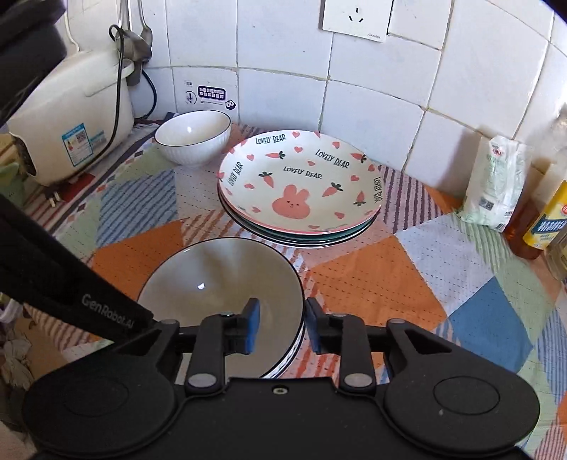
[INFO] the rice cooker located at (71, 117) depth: 28.4 centimetres
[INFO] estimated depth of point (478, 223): 32.7 centimetres
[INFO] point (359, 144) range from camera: 39.2 centimetres
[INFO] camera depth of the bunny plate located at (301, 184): 32.6 centimetres
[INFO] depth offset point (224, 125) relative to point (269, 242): 7.5 centimetres
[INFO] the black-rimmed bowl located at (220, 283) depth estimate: 18.2 centimetres
